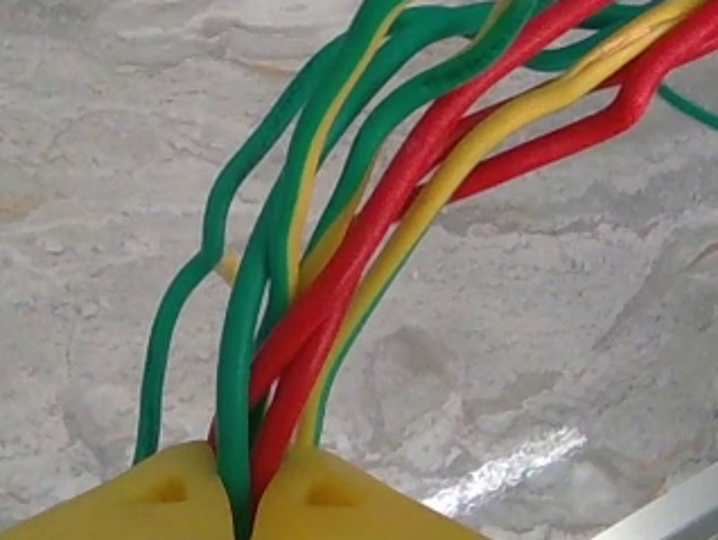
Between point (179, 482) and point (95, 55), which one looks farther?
point (95, 55)

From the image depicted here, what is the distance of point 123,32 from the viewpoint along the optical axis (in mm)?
263

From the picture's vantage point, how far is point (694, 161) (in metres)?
0.338

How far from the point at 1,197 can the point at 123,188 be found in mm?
36

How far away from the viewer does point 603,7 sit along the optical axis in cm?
9.4

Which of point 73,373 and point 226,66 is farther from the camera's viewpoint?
point 226,66

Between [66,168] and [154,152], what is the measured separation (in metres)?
0.027

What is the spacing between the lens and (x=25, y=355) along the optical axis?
247mm

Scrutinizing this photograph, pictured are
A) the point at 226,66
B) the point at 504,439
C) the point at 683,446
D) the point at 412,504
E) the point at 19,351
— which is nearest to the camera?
the point at 412,504

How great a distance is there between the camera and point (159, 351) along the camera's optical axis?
25.8 centimetres

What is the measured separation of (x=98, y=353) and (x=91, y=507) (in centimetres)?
18.5

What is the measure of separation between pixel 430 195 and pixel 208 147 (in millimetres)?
192

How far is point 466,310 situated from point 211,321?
85mm

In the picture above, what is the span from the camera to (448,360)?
296mm

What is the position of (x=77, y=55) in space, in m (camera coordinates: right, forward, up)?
(-0.085, 0.257, 0.065)

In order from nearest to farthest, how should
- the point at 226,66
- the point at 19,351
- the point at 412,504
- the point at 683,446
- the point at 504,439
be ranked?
the point at 412,504
the point at 19,351
the point at 226,66
the point at 504,439
the point at 683,446

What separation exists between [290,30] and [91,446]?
0.469ft

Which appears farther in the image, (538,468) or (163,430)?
(538,468)

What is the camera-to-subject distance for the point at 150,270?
0.859 feet

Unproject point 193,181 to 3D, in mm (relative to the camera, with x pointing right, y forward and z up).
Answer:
(-51, 268, 27)

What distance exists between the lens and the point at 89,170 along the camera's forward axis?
25.6cm

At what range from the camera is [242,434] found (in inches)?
3.25

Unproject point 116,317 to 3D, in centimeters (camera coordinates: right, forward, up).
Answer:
(-7.1, 25.7, -1.4)
